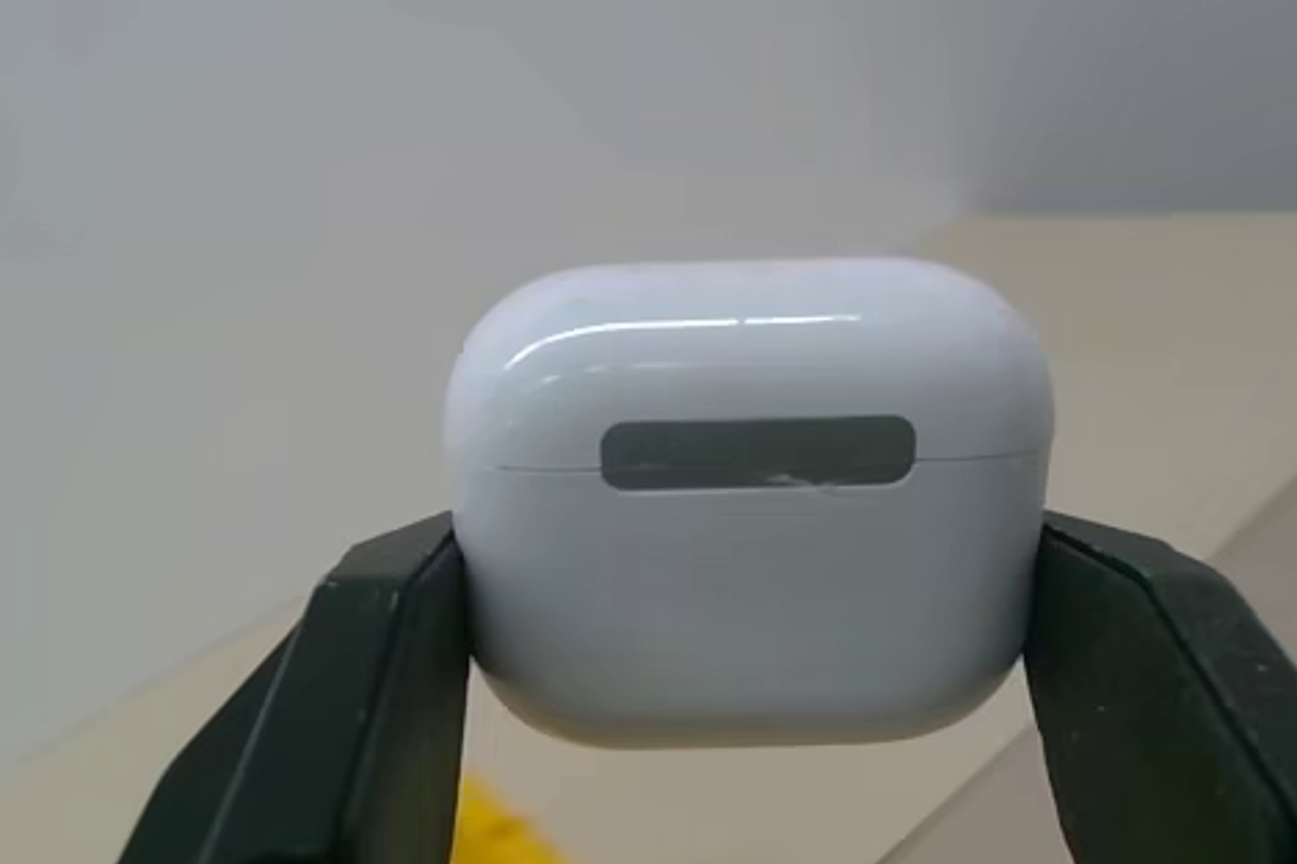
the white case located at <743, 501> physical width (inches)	1.9
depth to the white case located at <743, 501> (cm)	8.5
